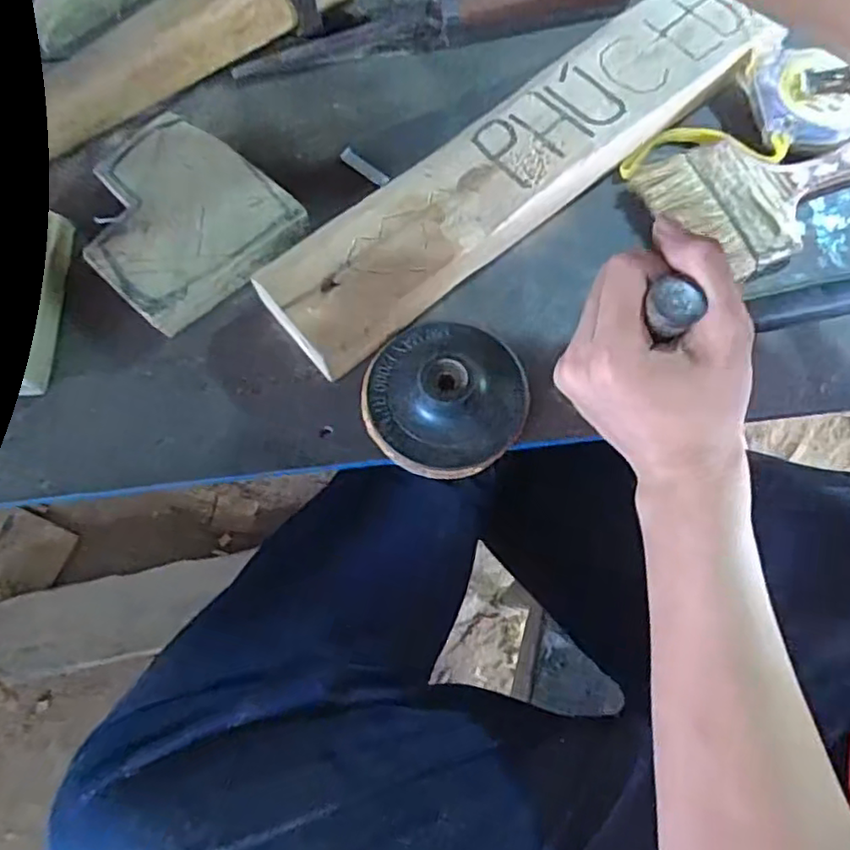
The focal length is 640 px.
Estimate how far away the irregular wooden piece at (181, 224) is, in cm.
39.3
